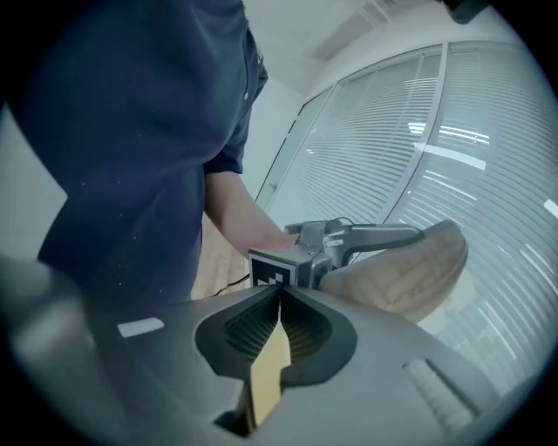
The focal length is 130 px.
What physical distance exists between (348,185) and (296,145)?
1.119m

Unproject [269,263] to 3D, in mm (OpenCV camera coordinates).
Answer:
(-10, 38, 116)

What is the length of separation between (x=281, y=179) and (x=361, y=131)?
3.407 feet

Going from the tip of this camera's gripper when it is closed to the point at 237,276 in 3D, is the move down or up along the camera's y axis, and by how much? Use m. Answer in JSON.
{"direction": "down", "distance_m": 0.644}

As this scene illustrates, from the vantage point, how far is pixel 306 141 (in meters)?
1.211

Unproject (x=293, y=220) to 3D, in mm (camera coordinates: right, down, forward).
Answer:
(96, -8, 962)

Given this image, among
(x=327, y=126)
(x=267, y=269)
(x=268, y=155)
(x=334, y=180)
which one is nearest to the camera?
(x=267, y=269)

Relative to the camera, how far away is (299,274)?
101 mm

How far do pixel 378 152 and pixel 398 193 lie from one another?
9.58 inches

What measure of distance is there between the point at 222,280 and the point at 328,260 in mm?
1633

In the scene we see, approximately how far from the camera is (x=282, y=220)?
1.129m

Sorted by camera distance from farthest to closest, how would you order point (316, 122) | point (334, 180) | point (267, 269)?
point (316, 122), point (334, 180), point (267, 269)

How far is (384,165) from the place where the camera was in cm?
43.4

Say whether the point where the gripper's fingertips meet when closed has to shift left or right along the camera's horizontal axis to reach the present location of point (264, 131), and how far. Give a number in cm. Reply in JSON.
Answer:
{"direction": "left", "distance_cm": 25.4}

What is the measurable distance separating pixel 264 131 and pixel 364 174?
6.590ft

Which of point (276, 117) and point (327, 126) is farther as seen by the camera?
point (276, 117)

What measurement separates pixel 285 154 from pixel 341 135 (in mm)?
1075

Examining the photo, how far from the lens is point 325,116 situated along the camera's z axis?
1004 millimetres

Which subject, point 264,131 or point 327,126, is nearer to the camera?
point 327,126

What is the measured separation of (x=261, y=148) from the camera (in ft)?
6.763

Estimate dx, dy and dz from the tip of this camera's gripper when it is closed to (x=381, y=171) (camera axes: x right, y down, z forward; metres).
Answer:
(0.421, -0.261, 0.335)

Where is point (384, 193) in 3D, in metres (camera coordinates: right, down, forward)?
(0.389, -0.106, 0.413)

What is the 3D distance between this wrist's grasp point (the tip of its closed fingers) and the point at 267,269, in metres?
0.016

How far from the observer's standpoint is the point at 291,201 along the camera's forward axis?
1089mm

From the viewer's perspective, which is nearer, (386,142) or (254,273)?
(254,273)

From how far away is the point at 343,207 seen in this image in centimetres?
58.3

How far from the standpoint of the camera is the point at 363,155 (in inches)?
21.60
